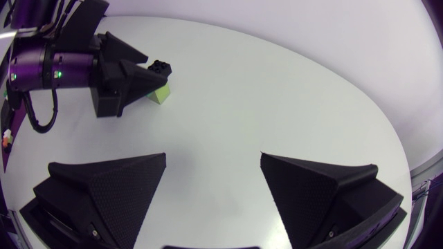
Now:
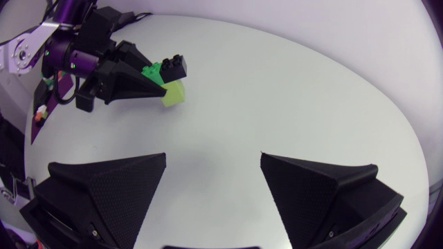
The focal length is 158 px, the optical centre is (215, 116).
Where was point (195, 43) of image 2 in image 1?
[145, 46]
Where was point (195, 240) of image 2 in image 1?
out of view
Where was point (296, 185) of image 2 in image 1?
on the gripper
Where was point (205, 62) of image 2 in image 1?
hidden
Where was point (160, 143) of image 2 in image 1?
hidden
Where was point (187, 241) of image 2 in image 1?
out of view
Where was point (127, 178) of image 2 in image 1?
on the gripper
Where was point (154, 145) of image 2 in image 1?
hidden
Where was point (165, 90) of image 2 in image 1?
moved
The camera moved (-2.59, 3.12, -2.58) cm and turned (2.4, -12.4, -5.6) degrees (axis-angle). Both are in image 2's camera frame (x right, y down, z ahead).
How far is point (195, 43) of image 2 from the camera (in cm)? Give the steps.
Same point in image 1: (145, 46)
Lens distortion: too large to triangulate
Estimated depth: about 42.8 cm
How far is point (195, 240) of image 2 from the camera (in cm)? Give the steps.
Same point in image 1: out of view, so can't triangulate
Estimated depth: about 16.7 cm
